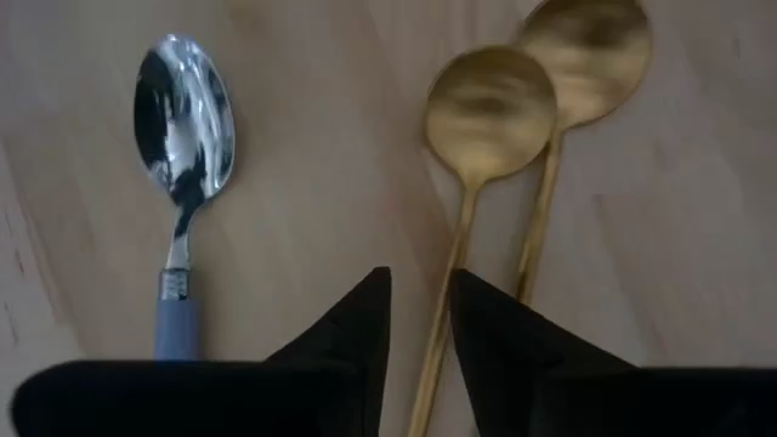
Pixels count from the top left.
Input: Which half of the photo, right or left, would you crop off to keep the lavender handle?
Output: Right
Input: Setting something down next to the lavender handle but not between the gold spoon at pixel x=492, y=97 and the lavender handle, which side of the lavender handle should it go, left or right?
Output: Left
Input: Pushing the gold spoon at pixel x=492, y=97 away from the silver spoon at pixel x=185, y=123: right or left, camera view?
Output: Right
